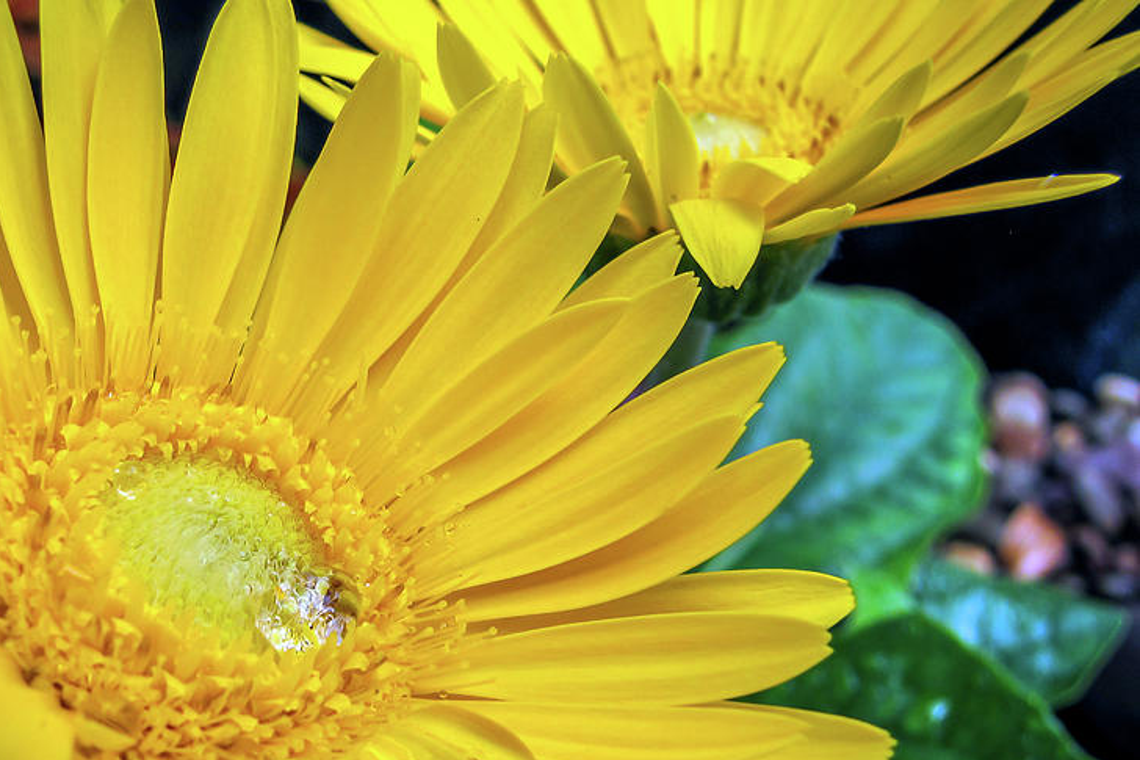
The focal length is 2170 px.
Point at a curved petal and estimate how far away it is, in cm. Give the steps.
Location: (641, 735)
Edge pixels: (440, 704), (797, 738)
Span in pixels = sqrt((797 - 440)^2 + (738 - 704)^2) = 359 px
Physical span ≈ 2.2 cm
Distance = focal length * physical span / span in pixels = 2170 * 2.2 / 359 = 13.3 cm
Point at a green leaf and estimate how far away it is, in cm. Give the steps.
Location: (863, 431)
Edge pixels: (851, 575), (876, 290)
Span in pixels = sqrt((876 - 851)^2 + (575 - 290)^2) = 286 px
Physical span ≈ 3.1 cm
Distance = focal length * physical span / span in pixels = 2170 * 3.1 / 286 = 23.5 cm
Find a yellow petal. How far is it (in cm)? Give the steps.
Location: (639, 660)
Edge pixels: (417, 685), (824, 644)
Span in pixels = sqrt((824 - 417)^2 + (685 - 644)^2) = 409 px
Physical span ≈ 2.6 cm
Distance = focal length * physical span / span in pixels = 2170 * 2.6 / 409 = 13.8 cm
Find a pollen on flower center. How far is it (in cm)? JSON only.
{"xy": [198, 582], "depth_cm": 14.3}
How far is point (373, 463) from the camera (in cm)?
15.4
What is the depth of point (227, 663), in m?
0.139
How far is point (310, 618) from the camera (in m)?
0.147
